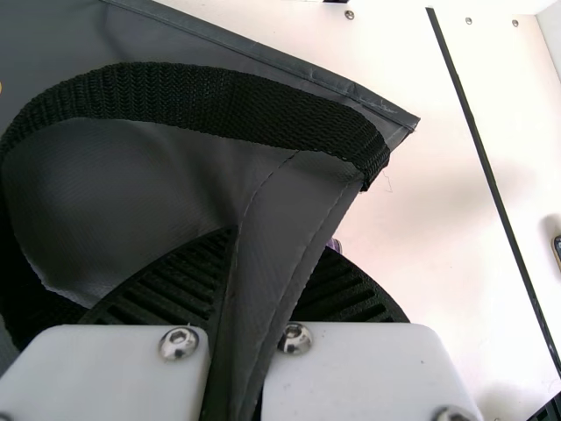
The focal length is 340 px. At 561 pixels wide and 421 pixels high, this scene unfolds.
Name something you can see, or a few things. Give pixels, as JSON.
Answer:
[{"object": "bag", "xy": [289, 219]}]

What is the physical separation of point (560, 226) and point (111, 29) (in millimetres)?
697

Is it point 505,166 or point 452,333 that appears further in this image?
point 505,166

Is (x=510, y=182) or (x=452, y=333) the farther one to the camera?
(x=510, y=182)

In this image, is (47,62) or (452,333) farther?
(452,333)

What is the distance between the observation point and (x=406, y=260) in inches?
16.46

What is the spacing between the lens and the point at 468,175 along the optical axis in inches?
19.49

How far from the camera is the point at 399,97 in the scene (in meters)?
0.47

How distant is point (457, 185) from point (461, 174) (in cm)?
2.1

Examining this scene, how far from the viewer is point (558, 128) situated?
24.39 inches

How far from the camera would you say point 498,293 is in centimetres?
47.2

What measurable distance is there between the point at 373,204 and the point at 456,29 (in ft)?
1.18

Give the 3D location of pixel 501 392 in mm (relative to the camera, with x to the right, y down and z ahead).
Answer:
(288, 243, 440)

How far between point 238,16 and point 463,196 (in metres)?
0.38

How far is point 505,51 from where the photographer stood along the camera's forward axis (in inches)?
23.47

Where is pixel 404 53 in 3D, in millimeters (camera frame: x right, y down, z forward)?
(179, -218, 490)

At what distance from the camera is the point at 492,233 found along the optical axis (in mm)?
491

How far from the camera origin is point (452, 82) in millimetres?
522
